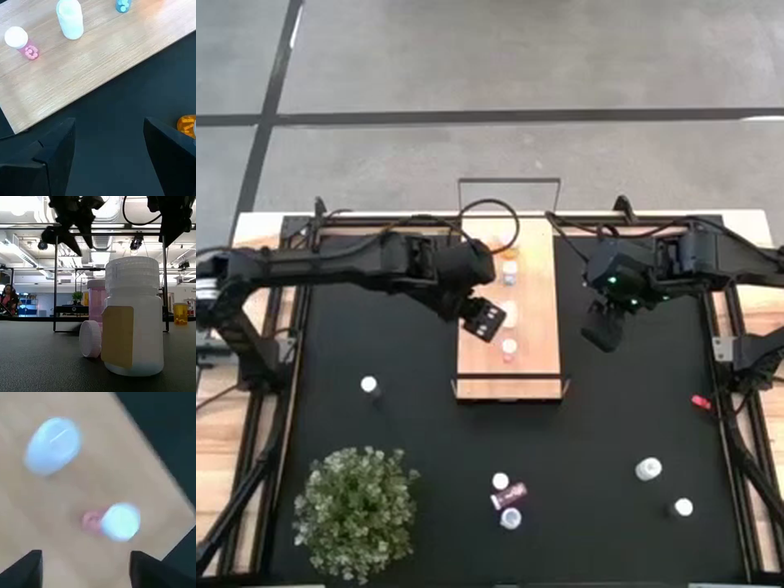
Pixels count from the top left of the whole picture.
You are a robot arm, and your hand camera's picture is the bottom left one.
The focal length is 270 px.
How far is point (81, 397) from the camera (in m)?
0.253
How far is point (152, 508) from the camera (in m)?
0.274
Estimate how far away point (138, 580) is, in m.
0.095
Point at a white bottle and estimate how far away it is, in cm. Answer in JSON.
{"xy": [52, 446], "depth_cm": 18.2}
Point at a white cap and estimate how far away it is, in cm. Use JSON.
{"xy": [119, 521], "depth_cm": 19.6}
